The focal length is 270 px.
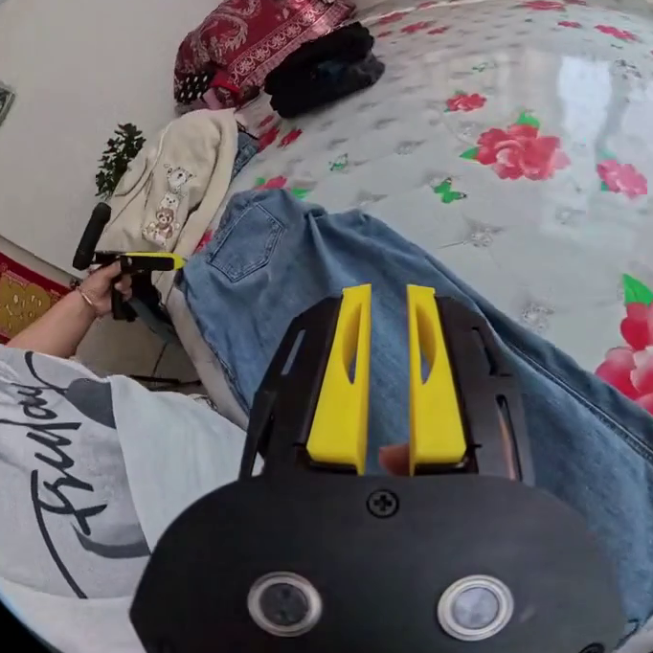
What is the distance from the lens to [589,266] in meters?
0.222

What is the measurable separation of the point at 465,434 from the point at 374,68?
38.10 inches

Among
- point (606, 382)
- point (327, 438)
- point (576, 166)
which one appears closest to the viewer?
point (327, 438)

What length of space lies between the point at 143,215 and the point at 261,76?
126.1 centimetres

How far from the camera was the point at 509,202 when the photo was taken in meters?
0.302

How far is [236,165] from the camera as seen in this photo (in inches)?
32.28

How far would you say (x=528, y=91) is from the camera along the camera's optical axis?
0.315m

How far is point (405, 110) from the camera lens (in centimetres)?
48.3

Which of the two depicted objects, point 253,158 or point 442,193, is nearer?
point 442,193

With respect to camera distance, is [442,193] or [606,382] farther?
[442,193]

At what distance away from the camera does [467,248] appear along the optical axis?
323 millimetres

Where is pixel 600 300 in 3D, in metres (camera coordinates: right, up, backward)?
(0.322, 0.022, -0.208)

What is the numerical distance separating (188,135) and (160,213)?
311 millimetres

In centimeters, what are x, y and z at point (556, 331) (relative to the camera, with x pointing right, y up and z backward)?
(26.2, -1.3, -23.5)

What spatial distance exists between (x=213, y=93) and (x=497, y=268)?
1.886m

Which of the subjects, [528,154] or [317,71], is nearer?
[528,154]

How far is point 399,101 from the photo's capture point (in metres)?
0.507

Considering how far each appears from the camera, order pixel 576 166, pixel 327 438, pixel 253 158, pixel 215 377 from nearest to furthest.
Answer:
pixel 327 438, pixel 576 166, pixel 215 377, pixel 253 158

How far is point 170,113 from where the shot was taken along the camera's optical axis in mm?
1467

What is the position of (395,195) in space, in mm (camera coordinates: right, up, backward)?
(114, 225, -417)

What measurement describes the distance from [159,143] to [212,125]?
214mm

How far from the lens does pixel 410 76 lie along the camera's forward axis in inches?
20.87

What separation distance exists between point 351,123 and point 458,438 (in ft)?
2.461
